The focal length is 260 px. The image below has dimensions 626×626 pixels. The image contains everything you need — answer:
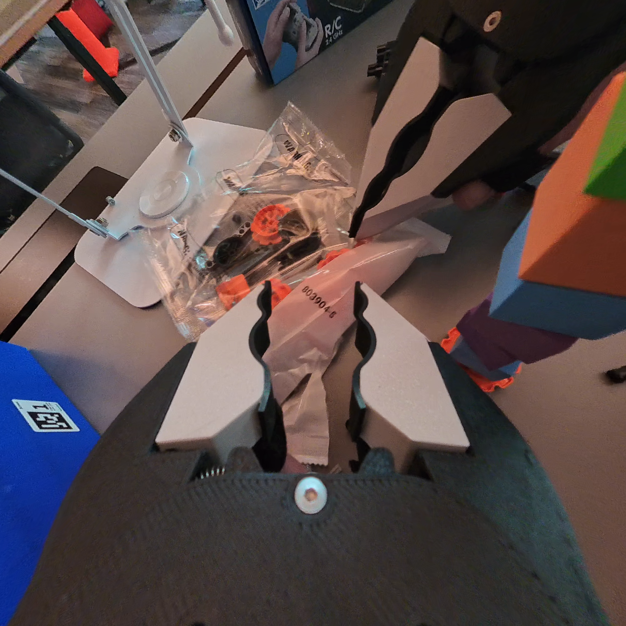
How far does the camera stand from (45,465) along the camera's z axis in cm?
15.2

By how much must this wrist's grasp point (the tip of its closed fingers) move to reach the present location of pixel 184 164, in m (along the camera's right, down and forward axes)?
(-0.145, -0.152, 0.144)

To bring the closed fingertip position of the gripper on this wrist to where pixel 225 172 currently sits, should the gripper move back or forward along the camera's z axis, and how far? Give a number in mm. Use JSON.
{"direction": "forward", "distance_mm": 121}

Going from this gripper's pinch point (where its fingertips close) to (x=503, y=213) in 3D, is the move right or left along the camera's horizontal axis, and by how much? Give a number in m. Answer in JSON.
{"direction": "right", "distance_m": 0.135}

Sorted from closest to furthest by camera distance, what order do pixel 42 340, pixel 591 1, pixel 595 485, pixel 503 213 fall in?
1. pixel 591 1
2. pixel 595 485
3. pixel 503 213
4. pixel 42 340

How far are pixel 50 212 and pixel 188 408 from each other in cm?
45.9

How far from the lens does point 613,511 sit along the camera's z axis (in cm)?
12.2

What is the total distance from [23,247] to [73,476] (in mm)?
351

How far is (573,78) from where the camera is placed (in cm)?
9.1

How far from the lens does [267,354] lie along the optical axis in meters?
0.166

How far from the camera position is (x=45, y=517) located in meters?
0.124

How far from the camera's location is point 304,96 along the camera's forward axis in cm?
29.2

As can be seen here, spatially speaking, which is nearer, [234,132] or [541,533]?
[541,533]

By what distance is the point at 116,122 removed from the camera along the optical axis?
1.288 feet

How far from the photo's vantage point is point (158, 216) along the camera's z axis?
0.273 metres

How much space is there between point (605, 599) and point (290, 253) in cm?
24.0

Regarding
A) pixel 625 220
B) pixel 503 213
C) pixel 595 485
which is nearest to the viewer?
pixel 625 220

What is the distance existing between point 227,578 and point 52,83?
431.6 cm

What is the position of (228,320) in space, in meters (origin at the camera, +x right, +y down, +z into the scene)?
(-0.033, 0.003, 0.103)

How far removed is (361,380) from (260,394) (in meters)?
0.029

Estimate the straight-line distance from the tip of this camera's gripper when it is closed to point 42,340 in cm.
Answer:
30.5

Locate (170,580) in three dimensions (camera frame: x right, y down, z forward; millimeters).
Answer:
(-22, 40, 40)

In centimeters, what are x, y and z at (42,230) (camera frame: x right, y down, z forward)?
(-35.4, -10.8, 34.4)

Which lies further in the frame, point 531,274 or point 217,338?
point 217,338

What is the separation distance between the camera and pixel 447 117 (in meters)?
0.123

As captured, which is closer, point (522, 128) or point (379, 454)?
point (379, 454)

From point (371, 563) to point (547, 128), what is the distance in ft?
0.481
